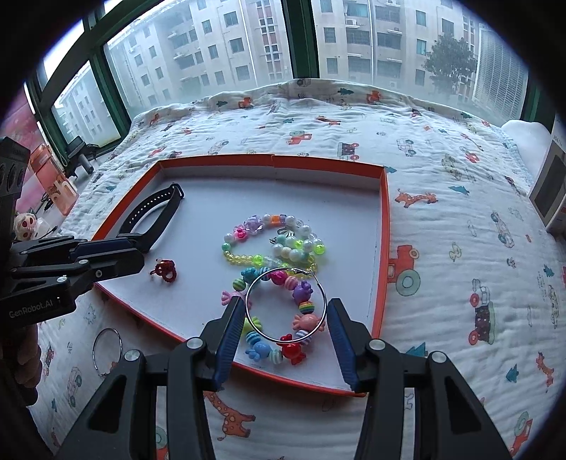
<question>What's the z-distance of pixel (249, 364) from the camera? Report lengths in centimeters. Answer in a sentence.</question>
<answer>The camera is 12.5 cm from pixel (249, 364).</answer>
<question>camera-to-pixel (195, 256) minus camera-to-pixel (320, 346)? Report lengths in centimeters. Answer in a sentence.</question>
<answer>Pixel (195, 256) is 5.8 cm farther back.</answer>
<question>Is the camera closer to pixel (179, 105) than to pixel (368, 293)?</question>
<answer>No.</answer>
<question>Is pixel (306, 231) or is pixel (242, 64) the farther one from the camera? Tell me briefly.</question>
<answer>Probably pixel (242, 64).</answer>
